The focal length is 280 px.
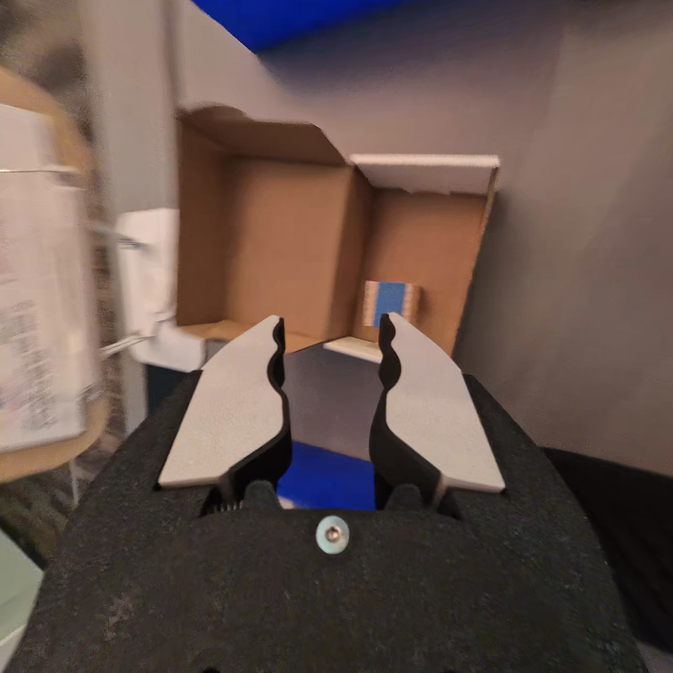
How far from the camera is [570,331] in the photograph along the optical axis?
22.1 cm

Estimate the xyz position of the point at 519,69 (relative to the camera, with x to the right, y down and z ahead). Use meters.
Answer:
(0.137, -0.200, 0.212)

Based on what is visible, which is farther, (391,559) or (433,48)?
(433,48)

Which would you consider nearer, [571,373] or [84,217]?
[571,373]

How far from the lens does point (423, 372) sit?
0.09 metres

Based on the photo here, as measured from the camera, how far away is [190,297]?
0.24 metres

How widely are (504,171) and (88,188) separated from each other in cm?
36.6

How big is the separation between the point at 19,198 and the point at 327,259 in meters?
0.26

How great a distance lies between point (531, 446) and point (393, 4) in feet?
1.16

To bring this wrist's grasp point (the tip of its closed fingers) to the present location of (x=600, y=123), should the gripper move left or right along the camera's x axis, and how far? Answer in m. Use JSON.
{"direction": "right", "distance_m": 0.186}

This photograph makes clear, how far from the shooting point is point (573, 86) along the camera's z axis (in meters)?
0.20

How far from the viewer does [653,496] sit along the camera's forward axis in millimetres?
199

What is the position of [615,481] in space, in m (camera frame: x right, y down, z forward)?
(0.206, 0.107, 0.208)

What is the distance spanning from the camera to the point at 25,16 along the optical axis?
1.66m

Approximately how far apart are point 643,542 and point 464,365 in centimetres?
16.9

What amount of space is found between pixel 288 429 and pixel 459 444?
43 mm

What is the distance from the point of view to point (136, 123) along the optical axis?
39.3 centimetres

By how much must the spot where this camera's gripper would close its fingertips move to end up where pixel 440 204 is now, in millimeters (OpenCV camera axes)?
(92, -107, 102)

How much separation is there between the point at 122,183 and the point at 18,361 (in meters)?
0.31

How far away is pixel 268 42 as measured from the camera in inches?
11.29

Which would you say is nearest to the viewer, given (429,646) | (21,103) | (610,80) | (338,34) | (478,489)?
(429,646)

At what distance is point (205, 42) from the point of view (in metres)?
0.33

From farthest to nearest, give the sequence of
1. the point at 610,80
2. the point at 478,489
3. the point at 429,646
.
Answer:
the point at 610,80 > the point at 478,489 > the point at 429,646

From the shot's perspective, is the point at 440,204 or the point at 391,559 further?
the point at 440,204

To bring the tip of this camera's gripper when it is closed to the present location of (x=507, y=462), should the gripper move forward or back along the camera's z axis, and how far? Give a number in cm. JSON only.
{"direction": "back", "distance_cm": 7.8}

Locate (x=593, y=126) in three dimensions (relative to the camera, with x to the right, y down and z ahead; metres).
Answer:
(0.182, -0.149, 0.199)

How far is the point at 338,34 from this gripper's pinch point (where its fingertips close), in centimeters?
29.7
